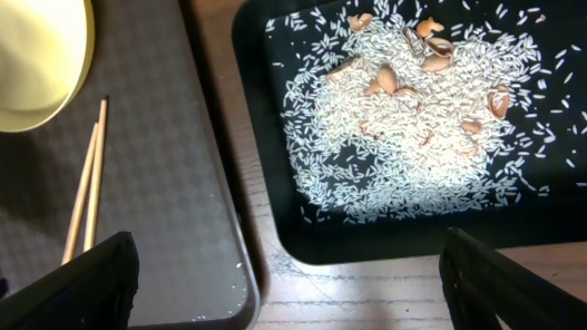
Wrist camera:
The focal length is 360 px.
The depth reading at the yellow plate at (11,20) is 32.1 centimetres.
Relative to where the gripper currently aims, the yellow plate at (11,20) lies 24.5 centimetres left and 2.7 centimetres up.
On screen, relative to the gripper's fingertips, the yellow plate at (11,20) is higher.
